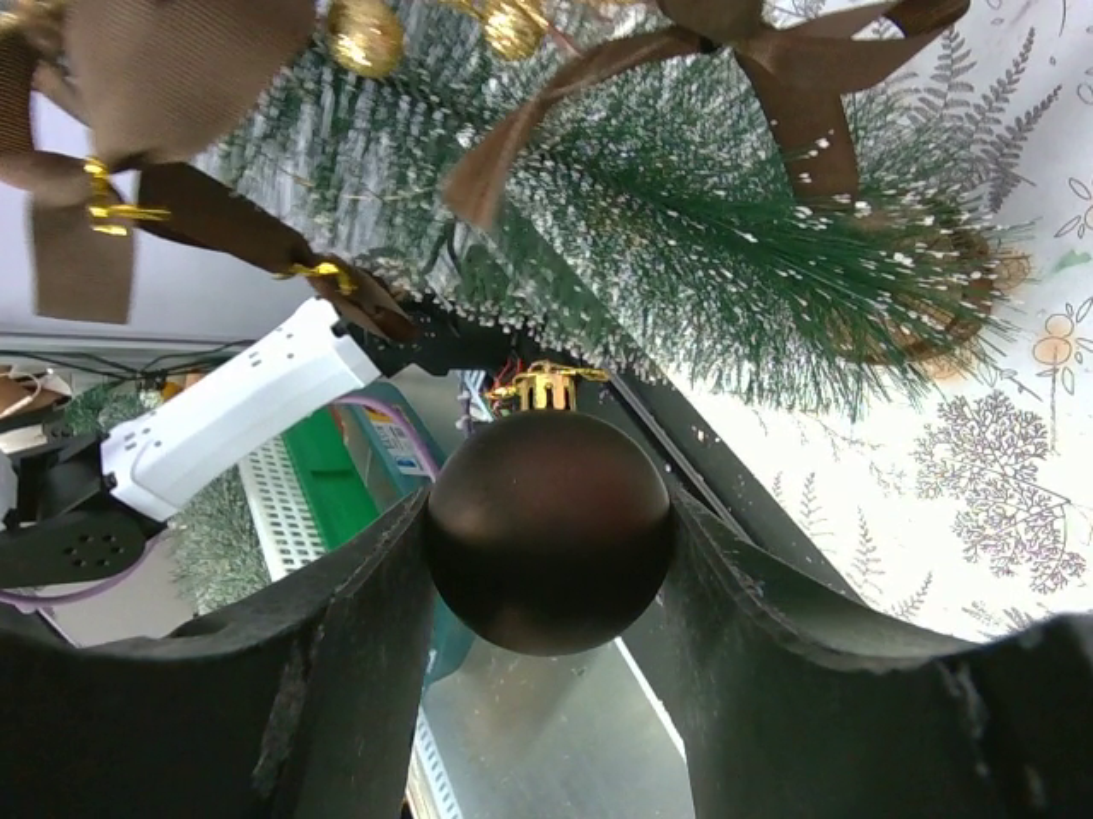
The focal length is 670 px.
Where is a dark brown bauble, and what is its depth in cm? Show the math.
Pixel: (549, 521)
Endpoints: (426, 533), (670, 533)
Size in pixels = 670 - 426 = 244 px
Actual size ~ 4.5 cm
Distance from the camera = focal length * actual size / size in pixels = 670 * 4.5 / 244 = 12.4 cm
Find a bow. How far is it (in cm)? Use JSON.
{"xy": [173, 72], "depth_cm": 11.5}
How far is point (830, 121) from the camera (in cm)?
17.4
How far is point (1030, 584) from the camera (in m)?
0.270
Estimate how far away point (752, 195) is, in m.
0.181
